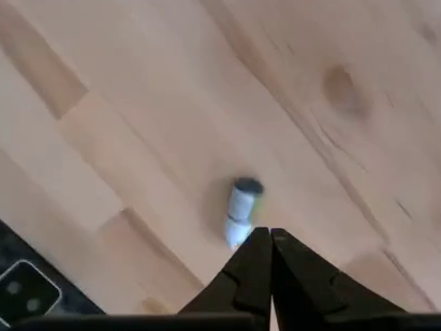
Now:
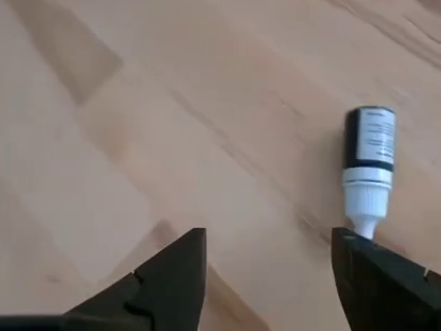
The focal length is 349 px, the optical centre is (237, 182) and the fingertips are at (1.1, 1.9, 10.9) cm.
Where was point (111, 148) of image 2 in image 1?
[85, 152]
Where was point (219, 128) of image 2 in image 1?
[163, 157]
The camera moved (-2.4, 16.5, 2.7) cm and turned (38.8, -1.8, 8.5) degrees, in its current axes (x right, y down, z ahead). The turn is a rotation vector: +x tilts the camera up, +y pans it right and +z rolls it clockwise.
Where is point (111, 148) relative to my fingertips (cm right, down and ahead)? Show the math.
In image 1: (85, 152)
Lens distortion: small
Corrected for the turn = (85, 152) rotated by (-38.8, 1.8, -8.5) degrees = (83, 444)
Parallax in y = 444 - 148 = 296 px
Pixels from centre = 444 - 182 = 262 px
Depth = (focal length * move down - pixels from centre * move ahead) / parallax = (349 * 16.5 - 262 * 2.7) / 296 = (5758.5 - 707.4) / 296 = 5051.1 / 296 = 17.1 cm
Right of the camera = (x - centre x) * depth / focal length = (111 - 237) * 17.1 / 349 = -6.2 cm
Down from the camera = (y - centre y) * depth / focal length = (148 - 182) * 17.1 / 349 = -1.7 cm
Offset = (right, down, depth) - fingertips = (-6.2, -1.7, 17.1) - (1.1, 1.9, 10.9) = (-7.3, -3.6, 6.2) cm
Between the fingers? no
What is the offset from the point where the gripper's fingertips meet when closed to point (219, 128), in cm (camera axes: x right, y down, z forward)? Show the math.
In image 1: (163, 157)
Lens distortion: small
Corrected for the turn = (163, 157) rotated by (-38.8, 1.8, -8.5) degrees = (177, 436)
Parallax in y = 436 - 128 = 308 px
Pixels from centre = 436 - 182 = 254 px
Depth = (focal length * move down - pixels from centre * move ahead) / parallax = (349 * 16.5 - 254 * 2.7) / 308 = (5758.5 - 685.8) / 308 = 5072.7 / 308 = 16.5 cm
Right of the camera = (x - centre x) * depth / focal length = (219 - 237) * 16.5 / 349 = -0.9 cm
Down from the camera = (y - centre y) * depth / focal length = (128 - 182) * 16.5 / 349 = -2.6 cm
Offset = (right, down, depth) - fingertips = (-0.9, -2.6, 16.5) - (1.1, 1.9, 10.9) = (-2.0, -4.5, 5.6) cm
Between the fingers? no
